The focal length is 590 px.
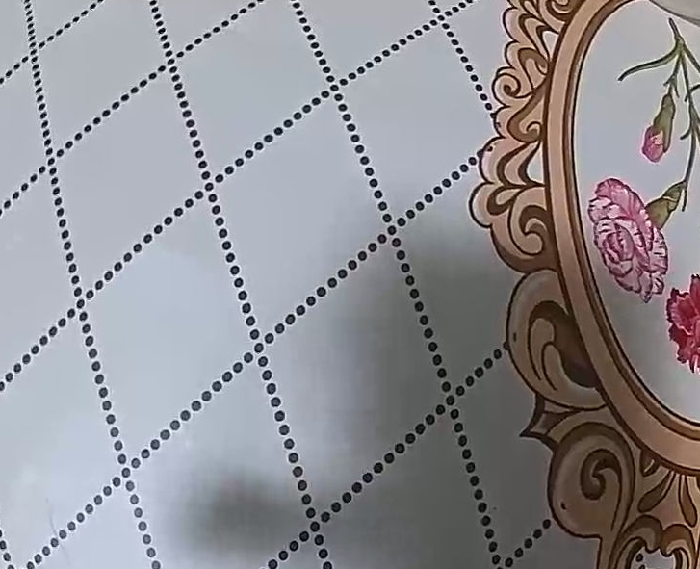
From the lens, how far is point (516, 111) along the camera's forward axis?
265 millimetres

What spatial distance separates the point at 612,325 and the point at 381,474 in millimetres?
121

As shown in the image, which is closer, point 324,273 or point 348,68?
point 324,273

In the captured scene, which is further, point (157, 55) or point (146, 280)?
point (157, 55)

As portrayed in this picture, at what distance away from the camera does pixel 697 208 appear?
26.3cm

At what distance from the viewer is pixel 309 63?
26.2 cm

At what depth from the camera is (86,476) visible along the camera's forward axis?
8.21 inches

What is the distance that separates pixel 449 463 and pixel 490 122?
6.00 inches

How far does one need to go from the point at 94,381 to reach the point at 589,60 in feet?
0.930

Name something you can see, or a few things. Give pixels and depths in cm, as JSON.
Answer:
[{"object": "patterned table", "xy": [194, 247], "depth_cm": 23.6}]

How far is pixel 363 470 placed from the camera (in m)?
0.218

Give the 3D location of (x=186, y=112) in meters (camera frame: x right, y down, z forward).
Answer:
(-0.070, -0.080, 0.251)

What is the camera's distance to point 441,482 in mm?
219

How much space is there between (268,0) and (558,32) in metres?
0.147

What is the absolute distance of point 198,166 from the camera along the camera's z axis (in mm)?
245

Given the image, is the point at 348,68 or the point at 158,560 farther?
the point at 348,68

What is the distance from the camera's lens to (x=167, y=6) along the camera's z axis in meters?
0.266

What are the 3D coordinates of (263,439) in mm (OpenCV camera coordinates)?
(-33, 59, 218)
